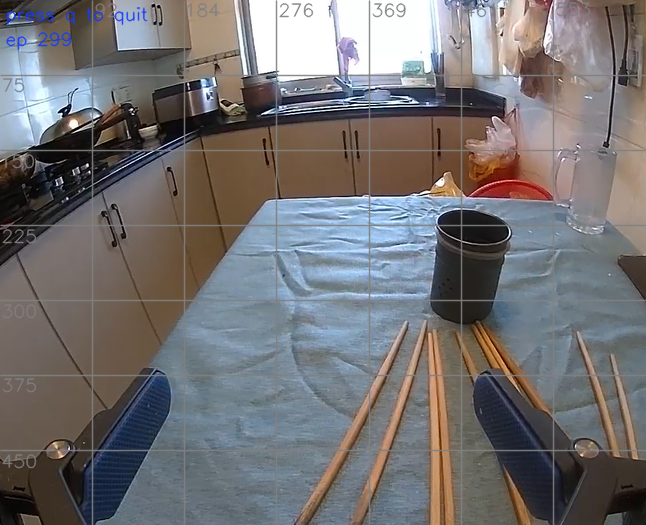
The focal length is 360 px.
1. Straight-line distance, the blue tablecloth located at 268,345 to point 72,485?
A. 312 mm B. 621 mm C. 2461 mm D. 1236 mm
A. 312 mm
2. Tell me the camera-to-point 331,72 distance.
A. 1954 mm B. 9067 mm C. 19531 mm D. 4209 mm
A. 1954 mm
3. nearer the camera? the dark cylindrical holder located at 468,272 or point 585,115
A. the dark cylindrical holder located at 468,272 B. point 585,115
A. the dark cylindrical holder located at 468,272
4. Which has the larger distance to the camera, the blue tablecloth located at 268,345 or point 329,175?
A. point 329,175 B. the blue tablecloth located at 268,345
A. point 329,175
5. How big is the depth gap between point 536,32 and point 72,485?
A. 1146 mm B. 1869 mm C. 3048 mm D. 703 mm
D. 703 mm
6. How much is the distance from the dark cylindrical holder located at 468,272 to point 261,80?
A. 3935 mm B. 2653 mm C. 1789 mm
C. 1789 mm
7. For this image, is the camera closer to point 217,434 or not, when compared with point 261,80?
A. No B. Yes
B. Yes
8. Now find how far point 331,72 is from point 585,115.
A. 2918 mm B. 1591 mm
B. 1591 mm
